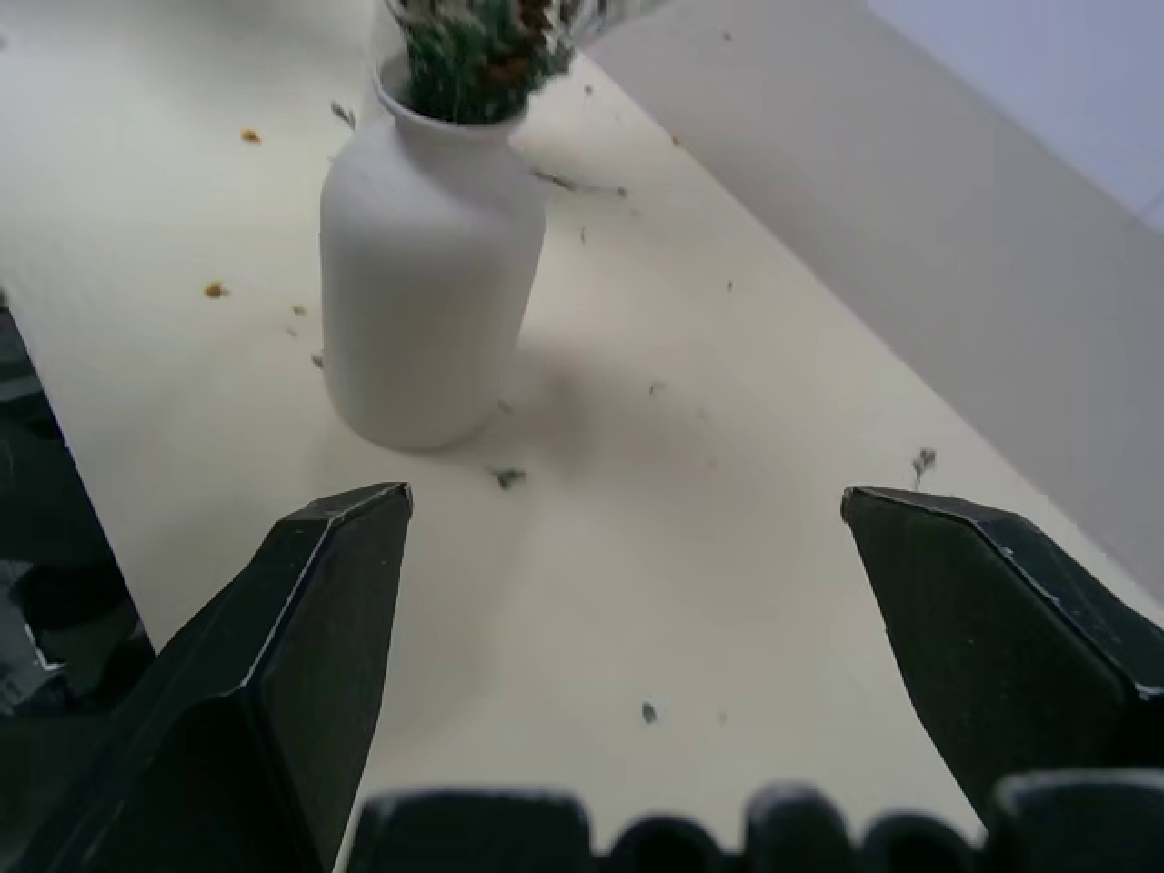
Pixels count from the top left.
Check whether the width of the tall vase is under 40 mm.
No.
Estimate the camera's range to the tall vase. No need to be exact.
225 mm.
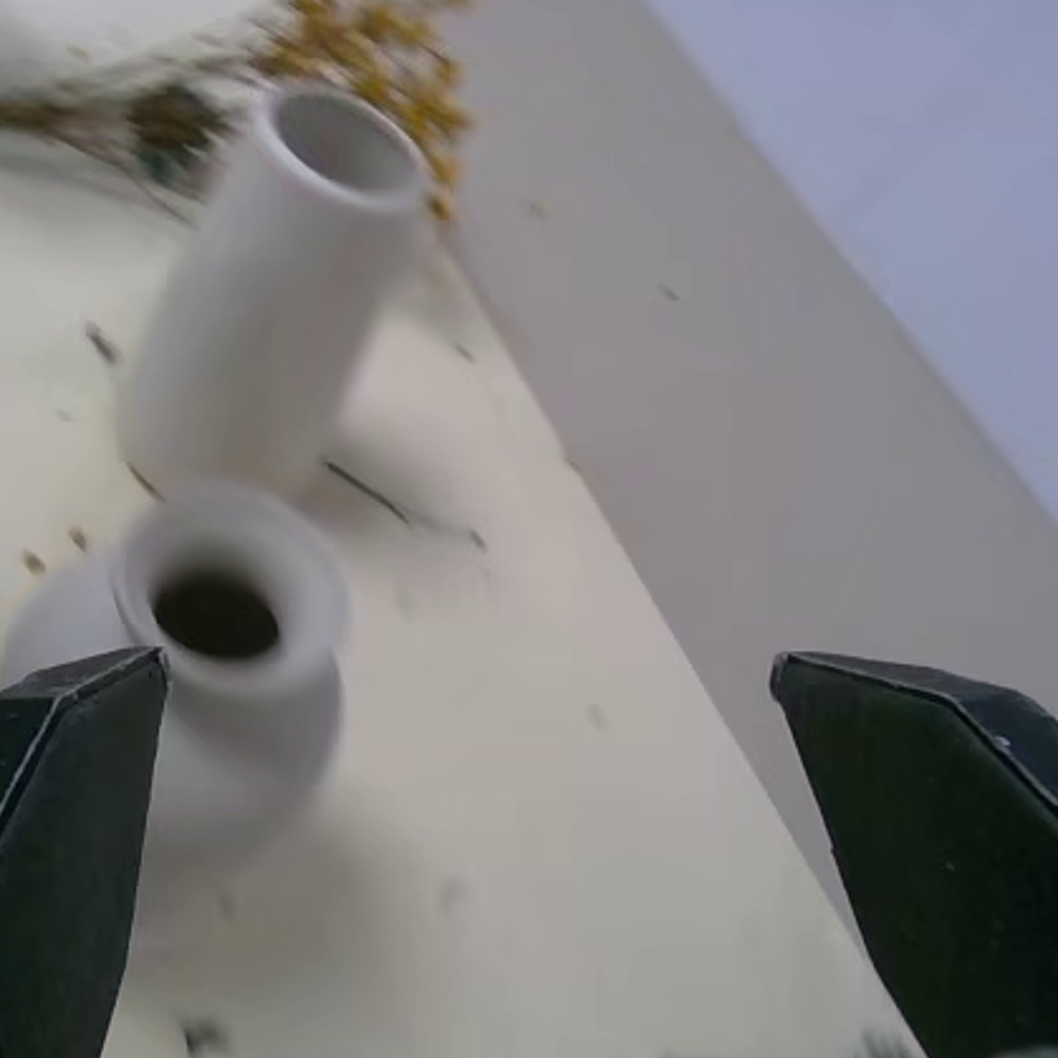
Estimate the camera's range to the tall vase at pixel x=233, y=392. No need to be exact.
327 mm.
